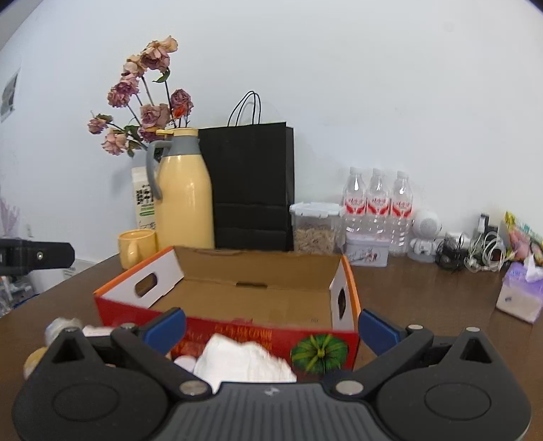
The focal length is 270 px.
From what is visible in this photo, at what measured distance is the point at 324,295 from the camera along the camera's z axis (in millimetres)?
442

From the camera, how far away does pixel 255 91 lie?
70.2 centimetres

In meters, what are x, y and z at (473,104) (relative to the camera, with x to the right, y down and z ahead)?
(0.576, -0.356, 0.547)

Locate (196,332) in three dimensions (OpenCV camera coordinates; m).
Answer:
(-0.079, 0.116, 0.254)

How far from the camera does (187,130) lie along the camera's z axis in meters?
0.548

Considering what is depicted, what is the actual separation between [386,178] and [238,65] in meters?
0.534

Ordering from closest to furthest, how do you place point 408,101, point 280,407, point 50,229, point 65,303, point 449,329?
point 280,407
point 449,329
point 65,303
point 408,101
point 50,229

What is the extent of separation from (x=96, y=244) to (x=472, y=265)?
1359mm

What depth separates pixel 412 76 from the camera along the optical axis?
585 mm

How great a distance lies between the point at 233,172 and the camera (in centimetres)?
65.7

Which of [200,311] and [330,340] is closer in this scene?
[330,340]

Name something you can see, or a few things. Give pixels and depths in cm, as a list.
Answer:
- crumpled white cloth (244,359): 21.6 cm

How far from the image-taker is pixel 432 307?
15.09 inches

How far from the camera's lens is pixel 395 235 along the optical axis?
25.12 inches

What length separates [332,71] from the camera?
0.640m

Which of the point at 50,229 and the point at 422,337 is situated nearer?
the point at 422,337

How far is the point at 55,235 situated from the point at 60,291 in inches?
37.02

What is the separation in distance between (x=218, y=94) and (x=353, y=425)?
0.828 m
